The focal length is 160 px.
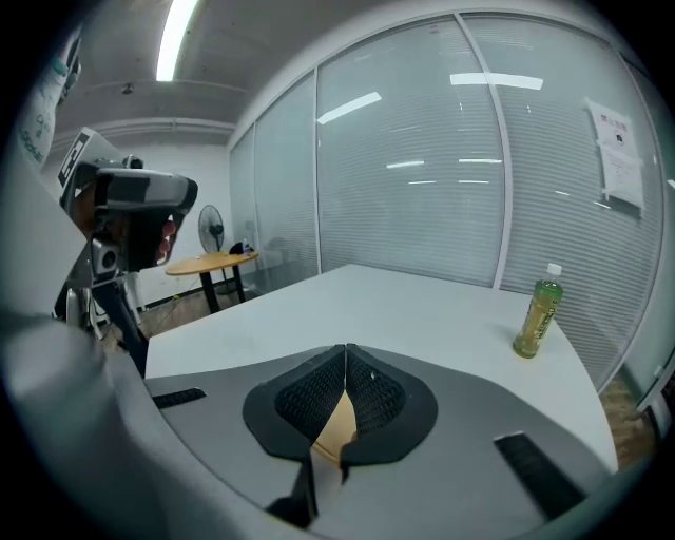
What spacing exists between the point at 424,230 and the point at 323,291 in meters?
0.555

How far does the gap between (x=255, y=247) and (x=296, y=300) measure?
5.746ft

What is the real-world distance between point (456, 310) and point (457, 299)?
9.3 cm

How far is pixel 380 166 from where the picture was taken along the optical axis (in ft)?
2.519

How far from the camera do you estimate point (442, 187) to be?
611 mm

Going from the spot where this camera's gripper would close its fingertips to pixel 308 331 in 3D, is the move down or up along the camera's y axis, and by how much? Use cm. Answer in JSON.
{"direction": "down", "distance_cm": 10.8}

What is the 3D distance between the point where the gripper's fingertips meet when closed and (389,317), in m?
0.358

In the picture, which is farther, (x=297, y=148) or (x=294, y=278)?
(x=294, y=278)

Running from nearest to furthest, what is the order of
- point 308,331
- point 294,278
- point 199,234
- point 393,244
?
point 308,331, point 393,244, point 294,278, point 199,234

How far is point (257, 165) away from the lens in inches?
60.89

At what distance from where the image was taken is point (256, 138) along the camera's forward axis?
148.6 centimetres

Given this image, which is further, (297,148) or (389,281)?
(297,148)

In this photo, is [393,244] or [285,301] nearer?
[285,301]

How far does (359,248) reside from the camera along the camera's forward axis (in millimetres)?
969

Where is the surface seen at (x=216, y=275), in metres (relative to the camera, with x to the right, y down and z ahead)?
(-2.418, 0.159, 2.619)

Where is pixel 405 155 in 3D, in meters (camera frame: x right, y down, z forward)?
(0.321, -0.564, 0.672)

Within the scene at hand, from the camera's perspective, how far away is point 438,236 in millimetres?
676

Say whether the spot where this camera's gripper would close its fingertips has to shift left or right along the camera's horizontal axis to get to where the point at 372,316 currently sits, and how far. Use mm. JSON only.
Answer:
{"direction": "right", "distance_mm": 95}

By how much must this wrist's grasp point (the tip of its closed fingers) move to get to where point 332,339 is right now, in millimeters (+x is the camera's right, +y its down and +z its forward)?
(-14, 113, 244)

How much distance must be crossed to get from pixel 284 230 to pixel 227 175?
85.17 inches

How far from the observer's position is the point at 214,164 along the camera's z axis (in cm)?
208.6

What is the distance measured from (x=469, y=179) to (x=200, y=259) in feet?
7.368

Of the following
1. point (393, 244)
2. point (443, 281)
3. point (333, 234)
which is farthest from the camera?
point (333, 234)

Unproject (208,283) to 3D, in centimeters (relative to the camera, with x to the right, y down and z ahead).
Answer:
(-128.3, 15.0, 126.6)

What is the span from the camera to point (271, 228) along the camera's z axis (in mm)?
1583

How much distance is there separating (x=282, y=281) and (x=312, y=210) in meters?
0.898

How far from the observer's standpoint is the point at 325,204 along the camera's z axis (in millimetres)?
1061
